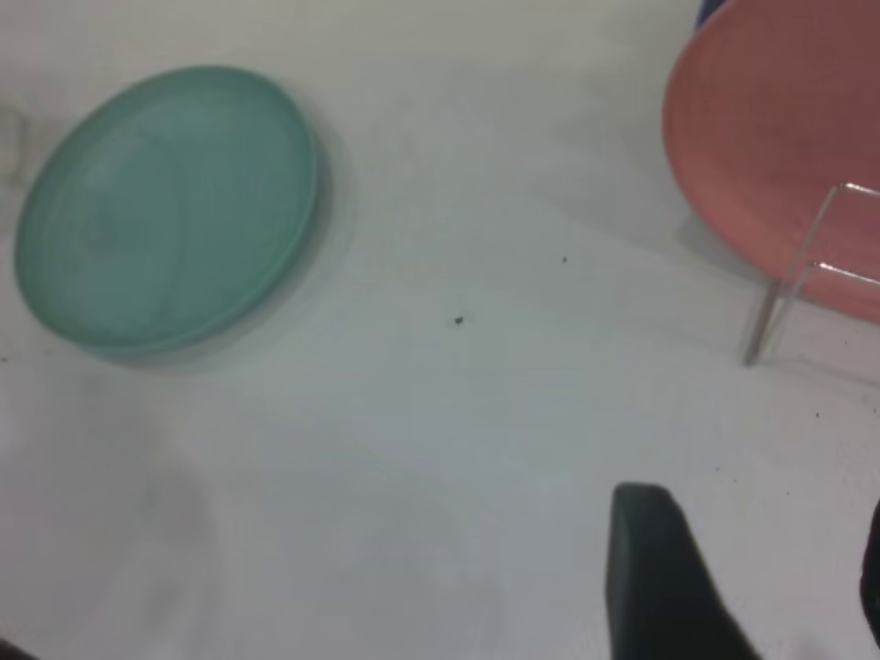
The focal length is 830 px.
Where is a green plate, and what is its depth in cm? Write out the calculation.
Position in the image: (167, 216)
Endpoints: (37, 318), (297, 110)
Size in the image = √((297 − 37)² + (318 − 110)²) = 333 px
Physical size ≈ 20.6 cm
Distance = focal length × physical size / size in the image = 830 × 20.6 / 333 = 51.3 cm
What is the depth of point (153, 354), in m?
0.501
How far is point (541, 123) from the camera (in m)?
0.495
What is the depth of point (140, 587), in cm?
44.0
